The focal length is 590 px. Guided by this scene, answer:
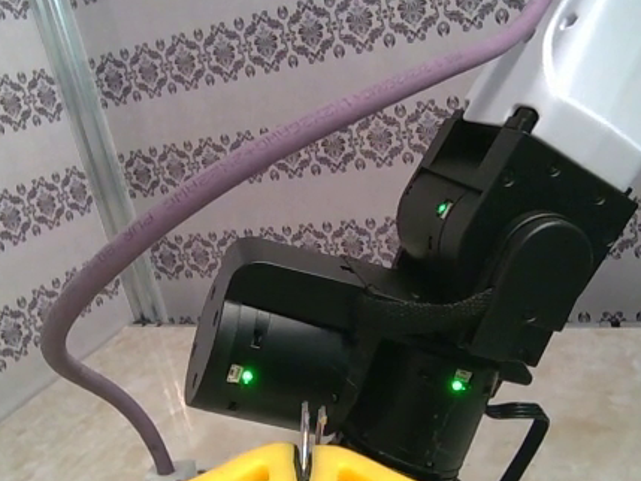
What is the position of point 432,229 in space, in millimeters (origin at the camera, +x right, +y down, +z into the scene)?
(43, -4, 230)

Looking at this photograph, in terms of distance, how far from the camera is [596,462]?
42.2 centimetres

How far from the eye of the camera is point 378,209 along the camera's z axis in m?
0.739

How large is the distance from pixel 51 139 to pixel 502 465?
0.689 meters

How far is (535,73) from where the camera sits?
8.39 inches

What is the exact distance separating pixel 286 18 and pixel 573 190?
1.834ft

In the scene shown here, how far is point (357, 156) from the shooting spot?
72.5 centimetres

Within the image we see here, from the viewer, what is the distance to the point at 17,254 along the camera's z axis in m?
0.733

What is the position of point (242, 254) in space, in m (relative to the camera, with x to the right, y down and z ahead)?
(-0.029, 0.005, 0.219)

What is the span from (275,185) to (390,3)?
265 mm

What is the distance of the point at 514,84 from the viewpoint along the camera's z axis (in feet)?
0.738

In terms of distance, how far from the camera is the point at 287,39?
0.704 m

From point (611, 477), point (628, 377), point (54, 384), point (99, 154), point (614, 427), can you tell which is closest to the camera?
point (611, 477)

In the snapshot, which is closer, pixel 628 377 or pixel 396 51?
pixel 628 377

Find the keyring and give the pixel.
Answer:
(307,432)

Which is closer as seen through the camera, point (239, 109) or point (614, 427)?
point (614, 427)

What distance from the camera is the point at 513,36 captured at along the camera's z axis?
0.211m

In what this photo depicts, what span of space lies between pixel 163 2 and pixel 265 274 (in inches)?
25.26
